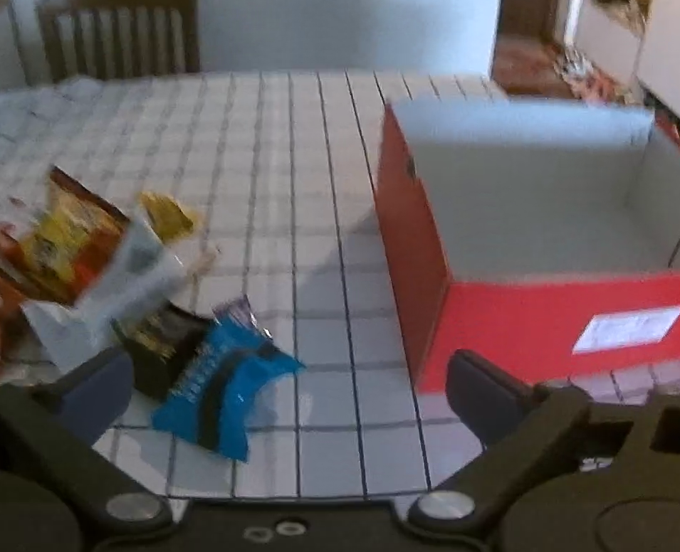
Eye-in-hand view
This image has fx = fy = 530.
Of point (x=539, y=140) and point (x=368, y=491), the more distant from the viewpoint is point (x=539, y=140).
Of point (x=396, y=344) and the blue packet at (x=226, y=387), the more distant from the viewpoint is point (x=396, y=344).
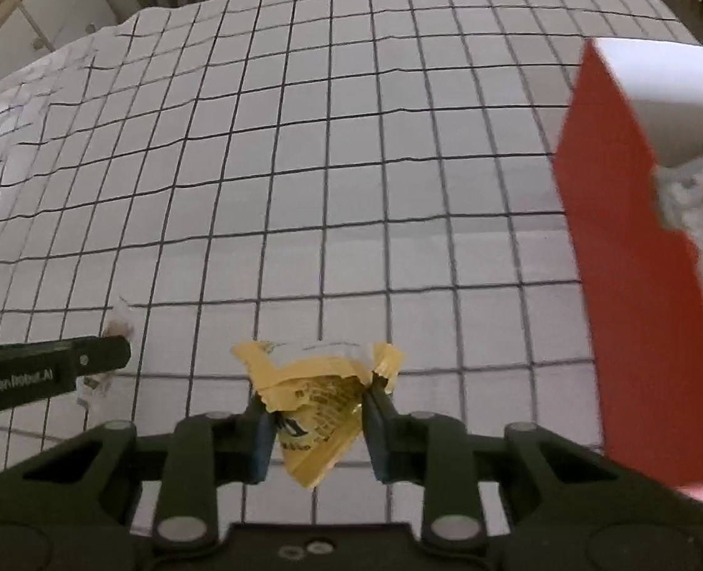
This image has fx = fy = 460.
Of the checked tablecloth at (x=331, y=143) and point (x=444, y=528), the more distant from the viewpoint is the checked tablecloth at (x=331, y=143).
Of point (x=548, y=137) and point (x=296, y=21), the more distant from the viewpoint is point (x=296, y=21).
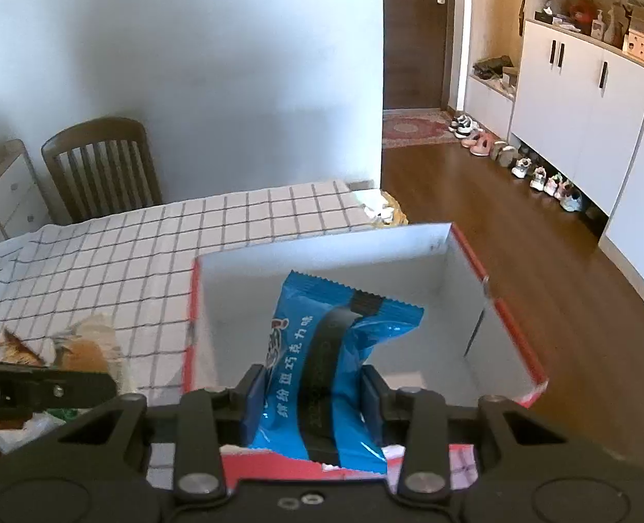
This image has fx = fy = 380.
Of the blue snack packet at (x=327, y=371) and the wooden chair at (x=103, y=165), the more distant from the viewpoint is the wooden chair.
Of point (x=371, y=107) and point (x=444, y=2), the more distant from the viewpoint is point (x=444, y=2).
